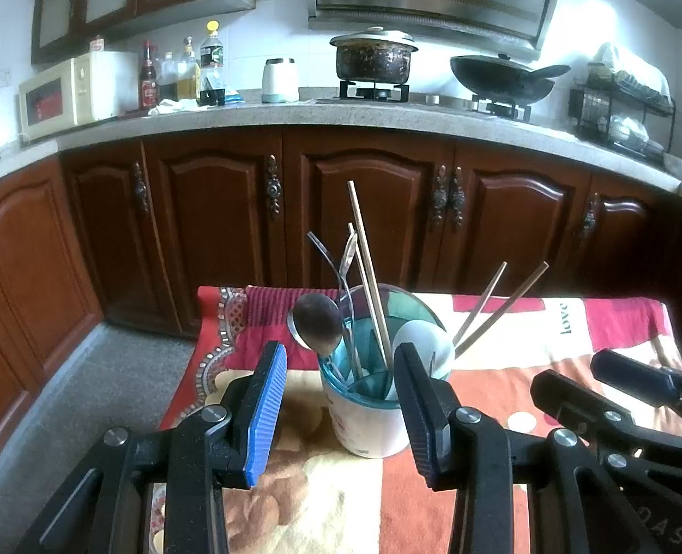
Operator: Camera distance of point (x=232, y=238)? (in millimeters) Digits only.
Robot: 874
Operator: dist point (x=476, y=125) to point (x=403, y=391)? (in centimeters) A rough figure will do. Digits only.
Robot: 71
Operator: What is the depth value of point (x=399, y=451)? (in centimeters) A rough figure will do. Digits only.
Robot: 32
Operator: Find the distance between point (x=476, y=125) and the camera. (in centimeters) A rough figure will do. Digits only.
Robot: 64
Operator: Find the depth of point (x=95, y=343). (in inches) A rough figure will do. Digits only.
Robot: 42
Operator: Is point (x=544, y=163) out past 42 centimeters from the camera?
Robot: Yes.
